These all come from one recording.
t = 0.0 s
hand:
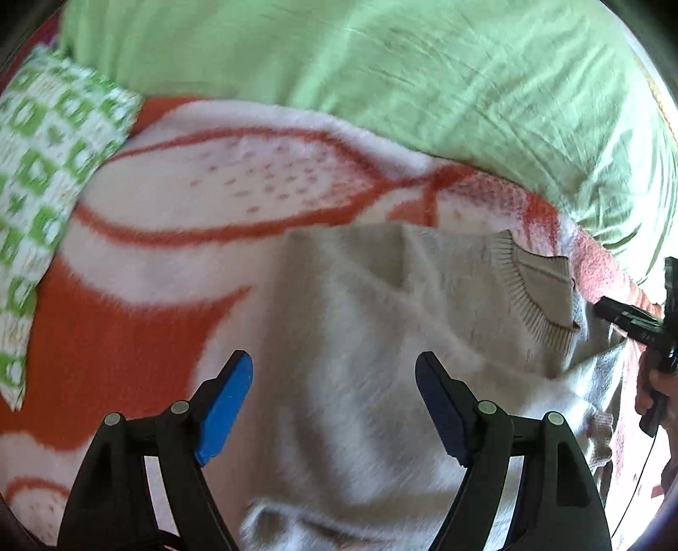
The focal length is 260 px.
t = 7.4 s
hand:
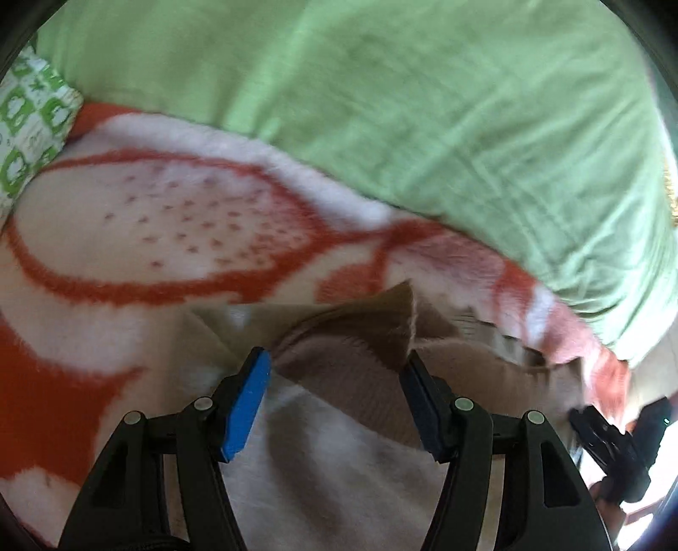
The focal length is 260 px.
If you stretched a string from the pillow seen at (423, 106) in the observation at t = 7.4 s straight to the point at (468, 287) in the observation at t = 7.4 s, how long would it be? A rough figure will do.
I get 180 mm.
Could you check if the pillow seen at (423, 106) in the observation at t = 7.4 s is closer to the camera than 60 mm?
No
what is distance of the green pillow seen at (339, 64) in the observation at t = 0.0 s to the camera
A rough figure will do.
176 mm from the camera.
